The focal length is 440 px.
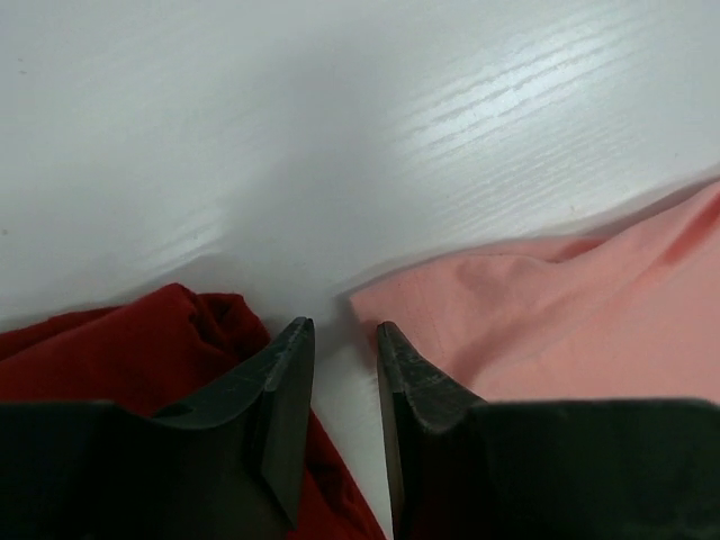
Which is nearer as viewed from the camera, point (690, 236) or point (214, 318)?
point (214, 318)

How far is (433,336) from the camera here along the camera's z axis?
6.47 inches

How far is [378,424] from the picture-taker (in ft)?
0.557

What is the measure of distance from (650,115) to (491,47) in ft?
0.219

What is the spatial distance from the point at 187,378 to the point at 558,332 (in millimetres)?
132

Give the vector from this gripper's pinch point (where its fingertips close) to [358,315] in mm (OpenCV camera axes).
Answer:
(4, -2, 10)

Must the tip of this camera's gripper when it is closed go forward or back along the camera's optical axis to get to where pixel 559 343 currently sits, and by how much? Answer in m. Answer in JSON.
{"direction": "forward", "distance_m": 0.022}

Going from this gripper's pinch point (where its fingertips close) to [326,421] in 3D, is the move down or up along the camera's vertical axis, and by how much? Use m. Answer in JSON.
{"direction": "down", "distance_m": 0.038}

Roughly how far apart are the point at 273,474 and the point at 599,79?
0.540 ft

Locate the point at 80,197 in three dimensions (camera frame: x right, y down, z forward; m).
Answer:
(-0.090, -0.025, 0.138)

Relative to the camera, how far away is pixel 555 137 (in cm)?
15.7

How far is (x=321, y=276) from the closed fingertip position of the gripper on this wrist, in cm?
1.9

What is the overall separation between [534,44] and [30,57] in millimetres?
159

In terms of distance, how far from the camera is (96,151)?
13.6cm

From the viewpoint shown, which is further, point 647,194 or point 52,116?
point 647,194

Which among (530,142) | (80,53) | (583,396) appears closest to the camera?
(80,53)

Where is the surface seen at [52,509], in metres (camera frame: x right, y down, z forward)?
(-0.022, 0.016, 0.031)

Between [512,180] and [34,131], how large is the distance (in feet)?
0.513

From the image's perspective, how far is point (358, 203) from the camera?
15.1cm

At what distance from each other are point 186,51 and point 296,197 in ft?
0.181

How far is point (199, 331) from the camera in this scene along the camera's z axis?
126mm

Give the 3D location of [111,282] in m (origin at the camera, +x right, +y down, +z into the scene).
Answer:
(-0.083, 0.002, 0.145)

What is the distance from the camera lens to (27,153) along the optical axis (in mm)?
134

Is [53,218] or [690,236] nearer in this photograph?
[53,218]

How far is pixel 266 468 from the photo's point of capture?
7.6cm

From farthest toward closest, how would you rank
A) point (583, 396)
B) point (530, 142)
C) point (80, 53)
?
point (583, 396)
point (530, 142)
point (80, 53)

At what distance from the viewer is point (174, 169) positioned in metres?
0.140
